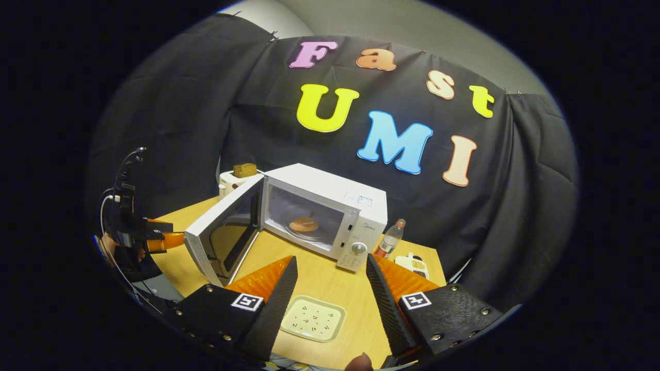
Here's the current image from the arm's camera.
Estimate how far from the lens the surface at x=365, y=108 is.

76 cm

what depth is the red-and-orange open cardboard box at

red-and-orange open cardboard box not found

